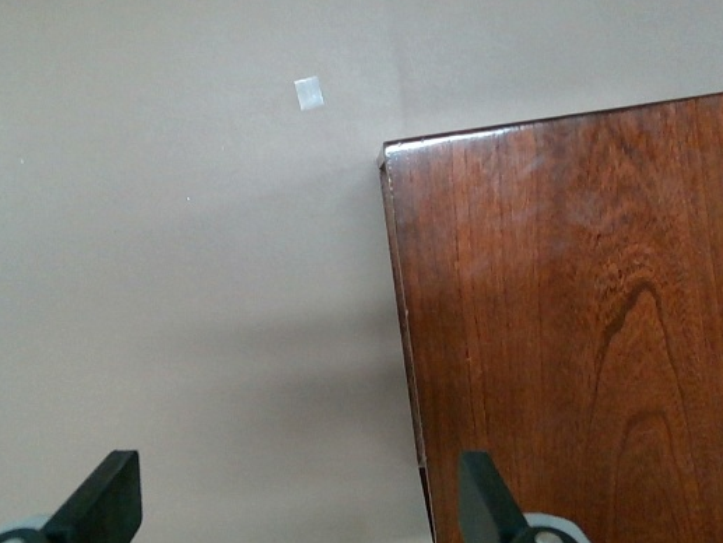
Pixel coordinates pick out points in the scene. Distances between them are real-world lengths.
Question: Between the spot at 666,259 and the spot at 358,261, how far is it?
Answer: 11.4 inches

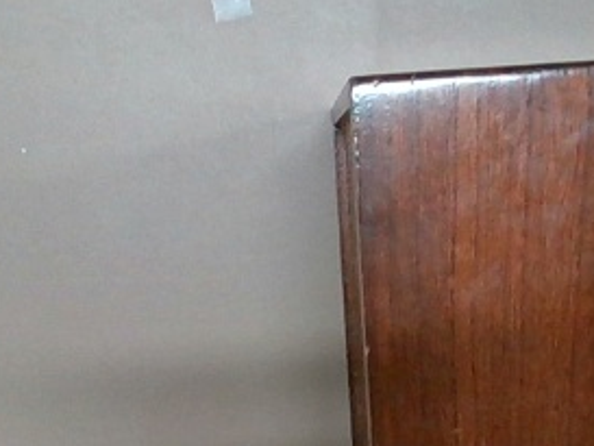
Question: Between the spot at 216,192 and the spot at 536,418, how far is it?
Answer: 10.8 inches

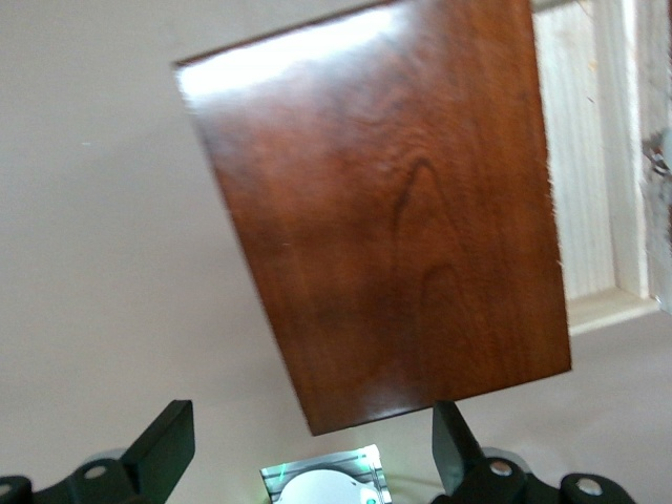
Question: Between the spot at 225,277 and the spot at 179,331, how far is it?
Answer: 4.3 inches

